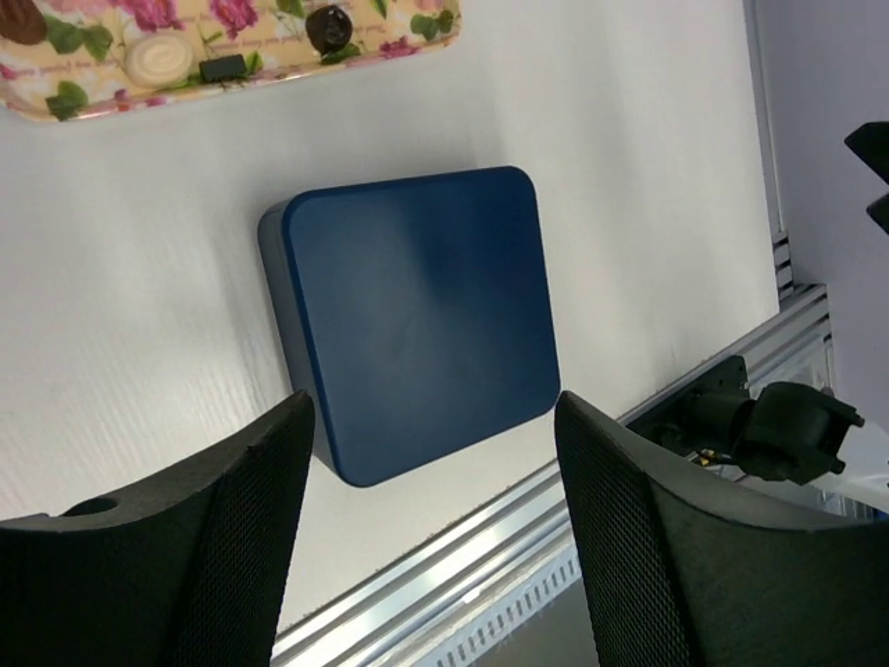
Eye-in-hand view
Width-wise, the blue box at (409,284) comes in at 7.4 inches.
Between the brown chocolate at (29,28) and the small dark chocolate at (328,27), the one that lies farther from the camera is the small dark chocolate.
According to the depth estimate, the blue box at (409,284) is 13.3 inches from the camera.
